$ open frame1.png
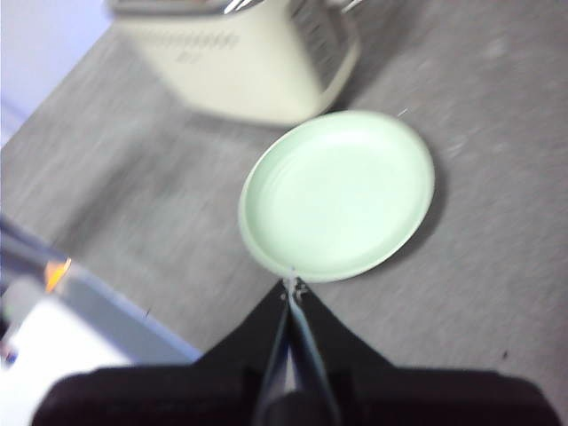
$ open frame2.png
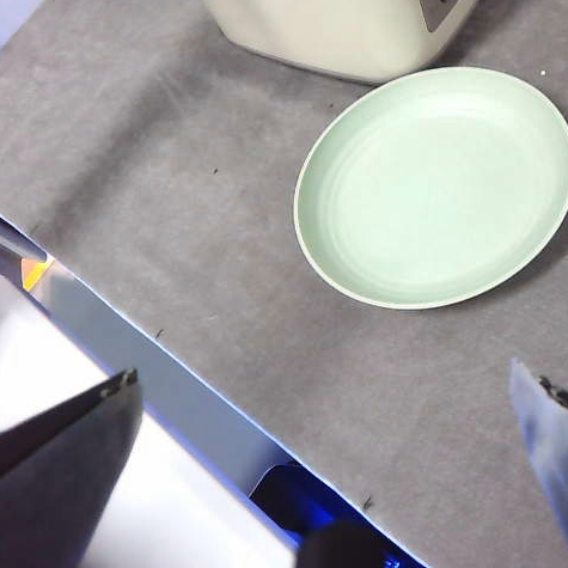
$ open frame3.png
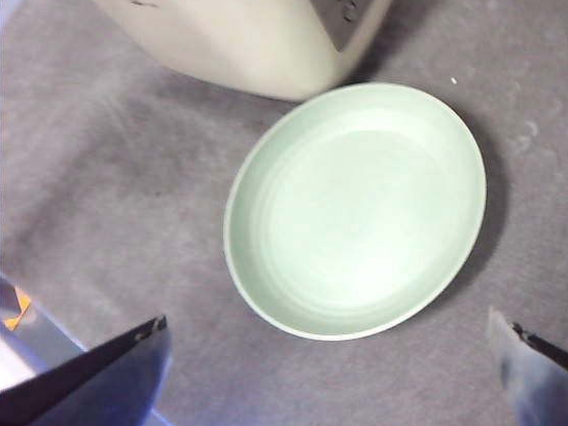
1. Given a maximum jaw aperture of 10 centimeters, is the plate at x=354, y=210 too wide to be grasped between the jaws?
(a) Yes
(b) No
(a)
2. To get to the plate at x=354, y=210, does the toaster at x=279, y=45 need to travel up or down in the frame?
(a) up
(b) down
(b)
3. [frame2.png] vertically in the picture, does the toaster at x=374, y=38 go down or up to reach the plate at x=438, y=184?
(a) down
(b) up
(a)
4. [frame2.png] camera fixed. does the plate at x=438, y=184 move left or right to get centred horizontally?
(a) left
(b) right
(a)
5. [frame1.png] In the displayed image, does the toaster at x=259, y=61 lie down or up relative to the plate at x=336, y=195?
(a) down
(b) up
(b)
